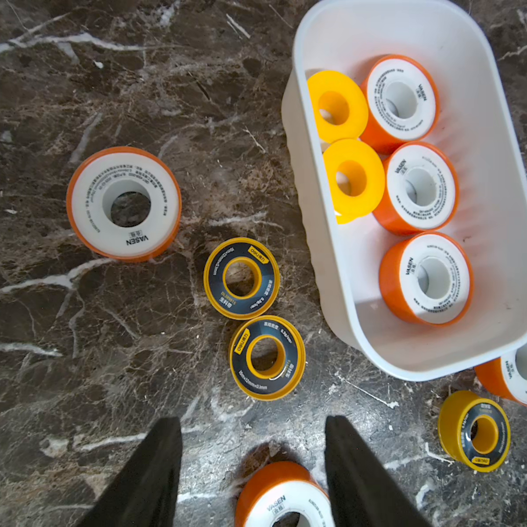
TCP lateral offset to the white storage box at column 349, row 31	right by 7.7 cm
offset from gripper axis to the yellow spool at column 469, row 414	right by 18.0 cm, down by 12.5 cm
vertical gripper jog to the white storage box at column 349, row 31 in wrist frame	up by 13.5 cm
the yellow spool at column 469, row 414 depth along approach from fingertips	10.1 cm
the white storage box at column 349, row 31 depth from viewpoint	23.0 cm
